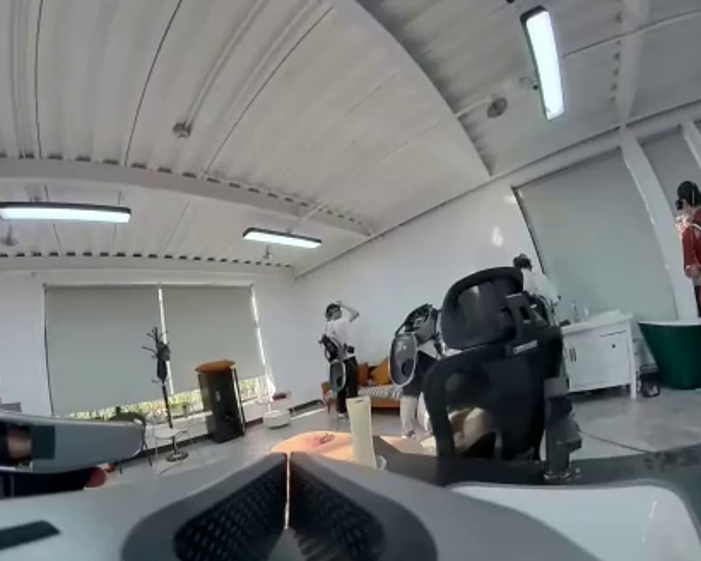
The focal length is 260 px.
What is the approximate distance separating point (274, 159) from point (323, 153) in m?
0.48

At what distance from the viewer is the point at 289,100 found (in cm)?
178.0

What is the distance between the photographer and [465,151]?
2645 millimetres

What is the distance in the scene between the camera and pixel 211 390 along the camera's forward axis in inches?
114.82

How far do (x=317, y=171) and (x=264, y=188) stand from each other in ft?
1.96

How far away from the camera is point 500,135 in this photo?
2.62 metres

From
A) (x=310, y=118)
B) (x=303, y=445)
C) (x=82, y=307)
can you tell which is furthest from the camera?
(x=82, y=307)

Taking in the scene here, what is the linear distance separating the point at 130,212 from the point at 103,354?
2206 mm

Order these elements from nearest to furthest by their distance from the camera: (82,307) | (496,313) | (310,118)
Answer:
(496,313), (310,118), (82,307)

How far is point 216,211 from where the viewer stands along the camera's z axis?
2.77 m

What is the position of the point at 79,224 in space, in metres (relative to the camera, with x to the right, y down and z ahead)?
(-2.891, -0.785, 1.927)

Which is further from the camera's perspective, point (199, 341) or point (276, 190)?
point (199, 341)

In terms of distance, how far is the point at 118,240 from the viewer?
2.50 m

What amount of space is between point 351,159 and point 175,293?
3.18 meters

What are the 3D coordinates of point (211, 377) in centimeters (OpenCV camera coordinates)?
(-187.1, 128.0, 298.2)

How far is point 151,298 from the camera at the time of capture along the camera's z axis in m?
3.18

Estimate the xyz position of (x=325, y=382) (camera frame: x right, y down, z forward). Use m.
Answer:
(-0.366, 1.631, 3.930)

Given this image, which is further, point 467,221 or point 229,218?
point 467,221

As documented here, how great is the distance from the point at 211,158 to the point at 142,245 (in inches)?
71.29

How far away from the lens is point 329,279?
4.78 metres

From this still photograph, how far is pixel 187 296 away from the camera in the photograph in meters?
3.59

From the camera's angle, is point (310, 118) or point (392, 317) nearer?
point (310, 118)

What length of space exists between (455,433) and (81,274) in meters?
4.36
